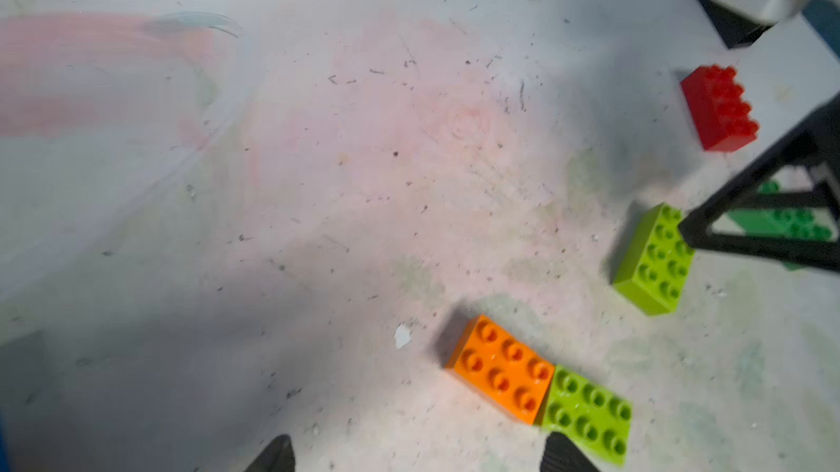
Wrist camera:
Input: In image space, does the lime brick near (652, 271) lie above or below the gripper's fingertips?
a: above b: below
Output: a
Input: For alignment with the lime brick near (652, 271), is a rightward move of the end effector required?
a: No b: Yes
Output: b
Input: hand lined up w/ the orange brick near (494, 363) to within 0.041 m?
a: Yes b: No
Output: b
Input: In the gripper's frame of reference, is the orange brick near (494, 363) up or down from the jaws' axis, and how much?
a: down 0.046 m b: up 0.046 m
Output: a
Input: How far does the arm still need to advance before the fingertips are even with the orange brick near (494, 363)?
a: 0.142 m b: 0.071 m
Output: b
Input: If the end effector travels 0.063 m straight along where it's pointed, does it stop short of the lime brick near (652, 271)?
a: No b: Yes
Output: b
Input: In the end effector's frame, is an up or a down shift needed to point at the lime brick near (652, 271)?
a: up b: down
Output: b
